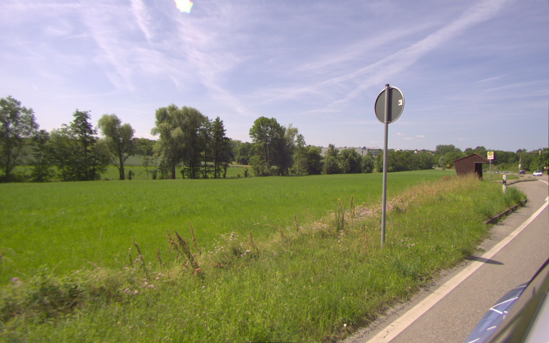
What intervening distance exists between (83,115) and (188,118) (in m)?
23.1

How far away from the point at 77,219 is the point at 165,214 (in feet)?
10.3

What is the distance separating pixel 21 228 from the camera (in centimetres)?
913

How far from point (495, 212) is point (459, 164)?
2674 centimetres

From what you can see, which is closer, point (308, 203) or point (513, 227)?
point (513, 227)

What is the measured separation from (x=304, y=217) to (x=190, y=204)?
21.1 ft

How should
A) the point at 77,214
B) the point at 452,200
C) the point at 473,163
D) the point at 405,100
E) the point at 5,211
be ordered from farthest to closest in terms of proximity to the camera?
the point at 473,163
the point at 5,211
the point at 77,214
the point at 452,200
the point at 405,100

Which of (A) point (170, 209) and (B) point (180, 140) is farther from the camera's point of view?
(B) point (180, 140)

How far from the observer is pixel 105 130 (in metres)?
65.1

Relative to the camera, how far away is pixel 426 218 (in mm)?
6974

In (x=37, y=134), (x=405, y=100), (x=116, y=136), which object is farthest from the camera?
(x=116, y=136)

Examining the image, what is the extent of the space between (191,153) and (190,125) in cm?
716

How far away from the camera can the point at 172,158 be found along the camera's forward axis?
72233 millimetres

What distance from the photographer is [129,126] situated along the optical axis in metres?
68.3

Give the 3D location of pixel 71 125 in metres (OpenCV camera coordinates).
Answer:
(-43.32, -8.82, 61.51)

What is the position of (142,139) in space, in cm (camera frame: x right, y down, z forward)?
(-3286, -700, 7254)

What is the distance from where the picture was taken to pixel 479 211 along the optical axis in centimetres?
784

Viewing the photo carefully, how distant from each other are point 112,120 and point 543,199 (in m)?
71.7

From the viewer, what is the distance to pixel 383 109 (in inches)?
197

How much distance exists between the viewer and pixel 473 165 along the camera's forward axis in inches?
1188

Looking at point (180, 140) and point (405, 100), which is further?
point (180, 140)

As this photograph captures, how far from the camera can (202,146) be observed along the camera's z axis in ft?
256

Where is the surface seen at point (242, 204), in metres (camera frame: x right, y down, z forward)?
(-1.47, 1.78, 14.57)
